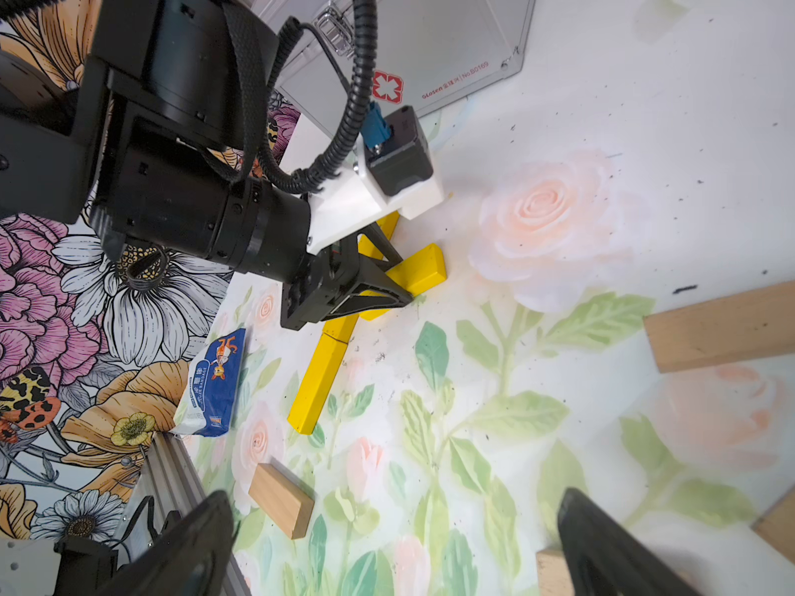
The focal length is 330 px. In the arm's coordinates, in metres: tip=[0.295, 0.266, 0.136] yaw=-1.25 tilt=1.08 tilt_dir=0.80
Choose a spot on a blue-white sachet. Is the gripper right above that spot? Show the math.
Blue-white sachet: pixel (212, 385)
Spot straight below the gripper: (552, 492)
Error right in the picture ≈ -0.413 m
Error up in the picture ≈ 0.113 m
Picture right, in the arm's axes = (cos(yaw), sin(yaw)) = (cos(-1.25), sin(-1.25)) = (0.315, -0.949)
Picture up, in the arm's axes = (-sin(yaw), cos(yaw)) = (0.949, 0.315)
Move = error right · picture right + error up · picture up = -0.413 · (0.315, -0.949) + 0.113 · (0.949, 0.315) = (-0.023, 0.428) m
Goal = tip + move = (0.295, 0.266) + (-0.023, 0.428) = (0.272, 0.694) m
Distance to move = √((-0.023)² + 0.428²) = 0.429 m
Lined up (within 0.02 m)? 0.429 ≥ 0.02, so no
